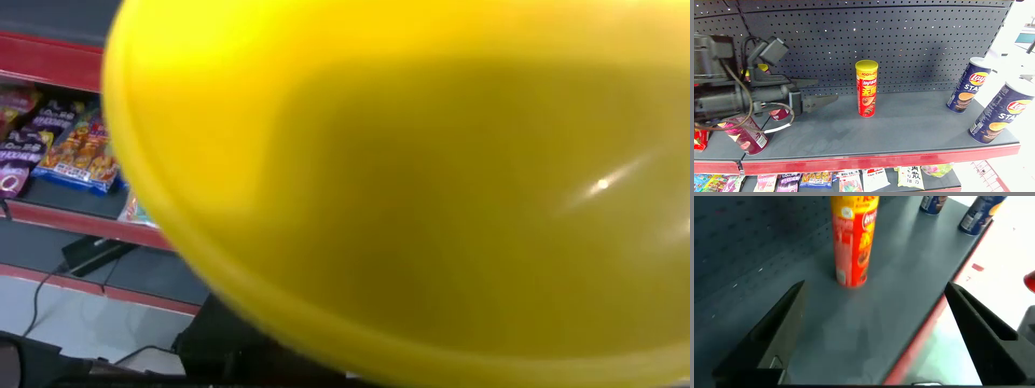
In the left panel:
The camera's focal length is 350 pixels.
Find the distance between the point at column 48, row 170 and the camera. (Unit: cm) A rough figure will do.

Approximately 69 centimeters.

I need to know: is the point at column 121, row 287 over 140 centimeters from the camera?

No

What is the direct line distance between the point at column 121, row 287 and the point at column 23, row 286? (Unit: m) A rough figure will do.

About 0.36 meters, straight-line.

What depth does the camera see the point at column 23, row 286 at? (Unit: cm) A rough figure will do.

Close to 111 centimeters.

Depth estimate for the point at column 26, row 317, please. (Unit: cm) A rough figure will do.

The camera is 108 centimeters from the point at column 26, row 317.

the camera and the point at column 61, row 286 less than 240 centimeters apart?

Yes

